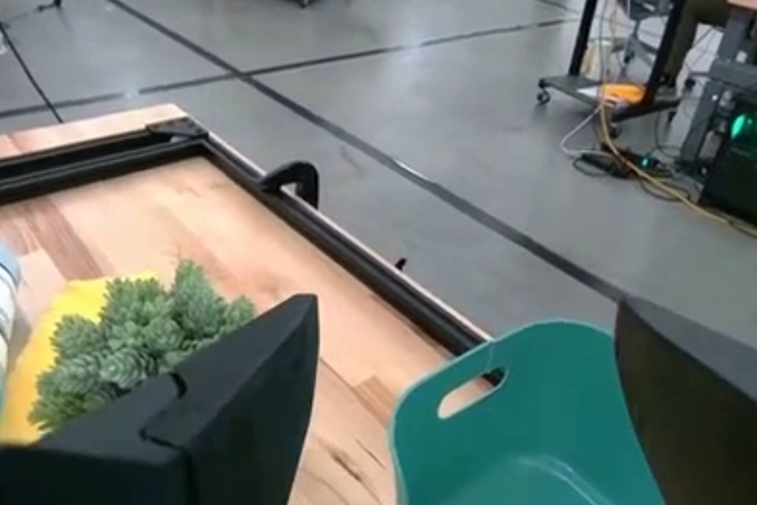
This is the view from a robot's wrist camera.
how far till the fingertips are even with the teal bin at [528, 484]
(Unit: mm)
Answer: 257
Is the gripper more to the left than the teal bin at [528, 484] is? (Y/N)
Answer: Y
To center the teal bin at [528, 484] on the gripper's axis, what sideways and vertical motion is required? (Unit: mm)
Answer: right 74, down 283
